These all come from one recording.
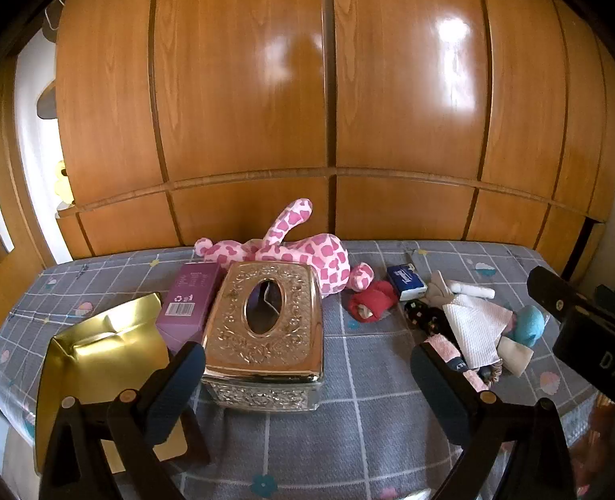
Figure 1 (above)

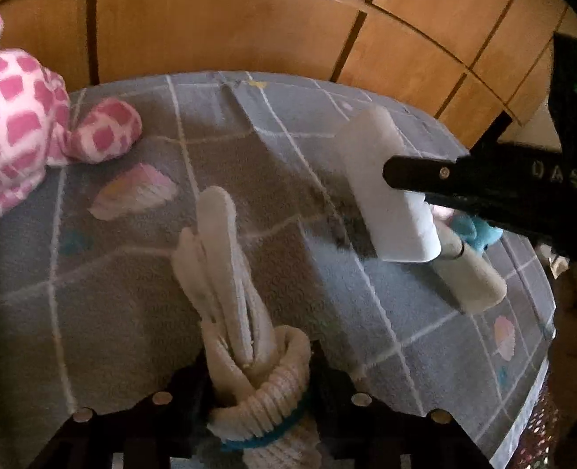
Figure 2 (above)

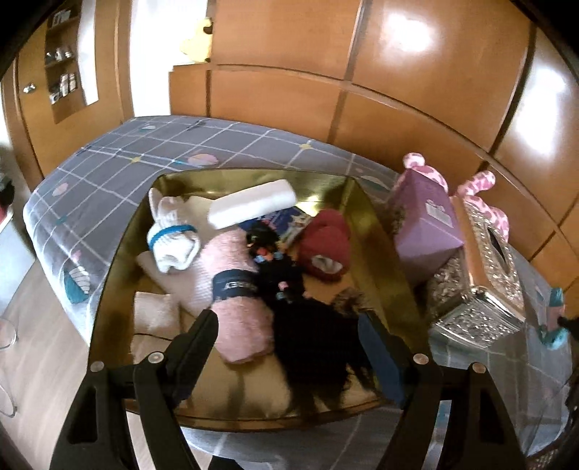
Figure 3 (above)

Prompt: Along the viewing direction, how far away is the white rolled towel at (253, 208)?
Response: around 0.233 meters

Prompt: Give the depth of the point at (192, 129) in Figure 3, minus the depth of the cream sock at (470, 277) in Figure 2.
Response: 0.301 meters

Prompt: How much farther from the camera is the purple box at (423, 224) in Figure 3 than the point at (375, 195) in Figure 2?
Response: 0.026 meters

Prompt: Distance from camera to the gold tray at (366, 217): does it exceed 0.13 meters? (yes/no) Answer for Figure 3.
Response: yes

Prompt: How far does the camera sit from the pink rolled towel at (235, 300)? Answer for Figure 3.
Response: around 0.173 meters

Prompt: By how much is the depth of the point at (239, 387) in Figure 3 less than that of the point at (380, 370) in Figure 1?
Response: 0.122 meters

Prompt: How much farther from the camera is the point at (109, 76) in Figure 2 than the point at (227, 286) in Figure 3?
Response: 0.073 meters

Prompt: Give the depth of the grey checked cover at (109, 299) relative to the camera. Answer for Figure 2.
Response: around 0.114 meters

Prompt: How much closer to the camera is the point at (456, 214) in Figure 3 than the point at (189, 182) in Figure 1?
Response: 0.300 meters

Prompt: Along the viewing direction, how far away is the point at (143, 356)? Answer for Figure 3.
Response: around 0.134 meters

